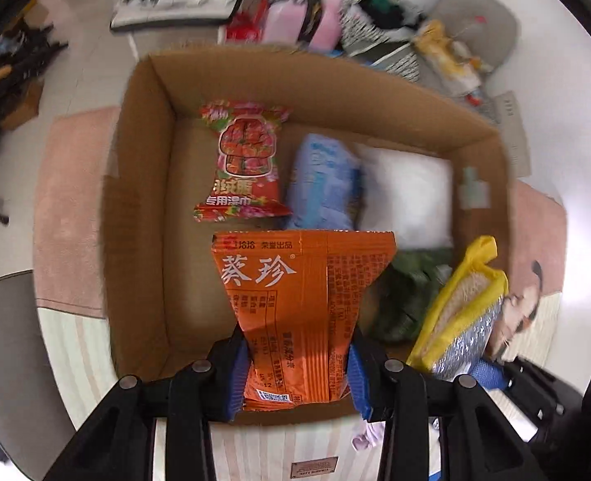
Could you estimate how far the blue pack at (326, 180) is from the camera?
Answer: About 219 mm
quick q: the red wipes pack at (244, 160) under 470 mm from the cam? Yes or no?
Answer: Yes
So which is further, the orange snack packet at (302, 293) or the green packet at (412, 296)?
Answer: The green packet
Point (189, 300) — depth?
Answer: About 232 mm
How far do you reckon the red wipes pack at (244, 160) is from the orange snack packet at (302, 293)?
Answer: About 147 mm
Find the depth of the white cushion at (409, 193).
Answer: About 217 mm
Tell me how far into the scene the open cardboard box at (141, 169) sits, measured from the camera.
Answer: About 161 mm
